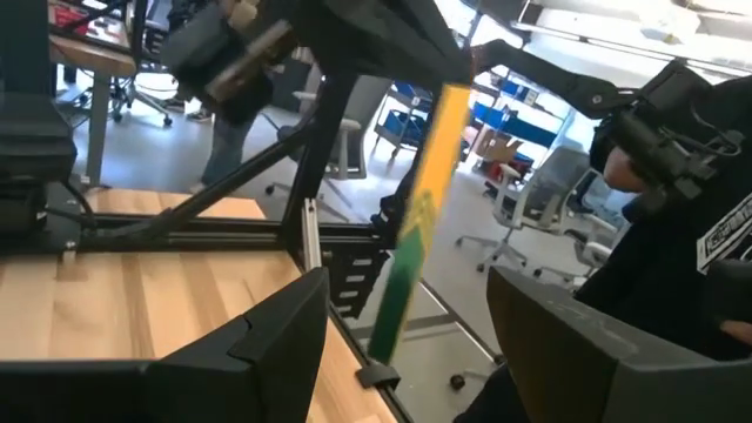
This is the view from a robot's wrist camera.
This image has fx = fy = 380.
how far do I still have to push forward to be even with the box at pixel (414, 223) approximately 0.030 m
